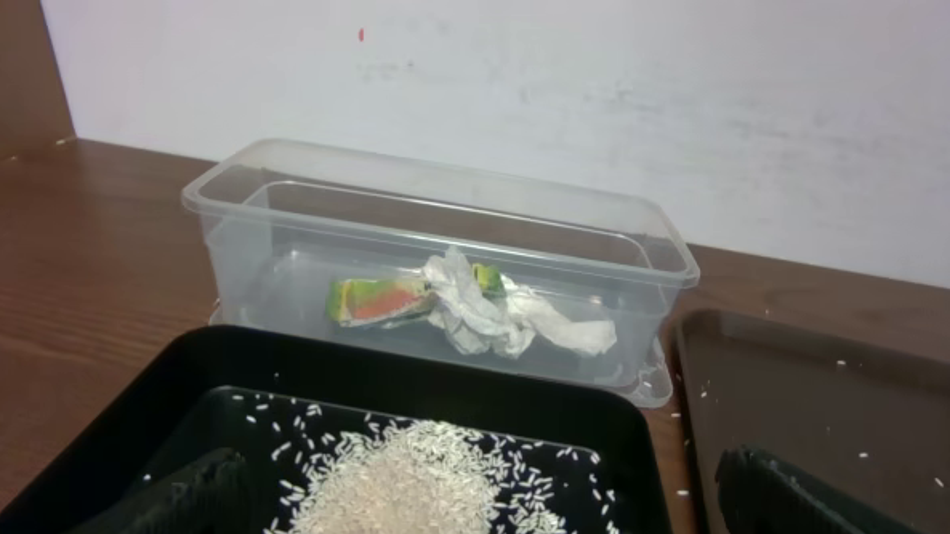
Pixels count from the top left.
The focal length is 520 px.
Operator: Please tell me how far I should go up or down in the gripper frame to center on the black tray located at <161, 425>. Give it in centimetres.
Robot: down by 11.7 centimetres
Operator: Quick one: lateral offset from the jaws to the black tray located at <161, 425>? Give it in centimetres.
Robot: left by 17.4 centimetres
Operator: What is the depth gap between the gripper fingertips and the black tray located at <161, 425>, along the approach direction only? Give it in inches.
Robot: approx. 5.8 inches
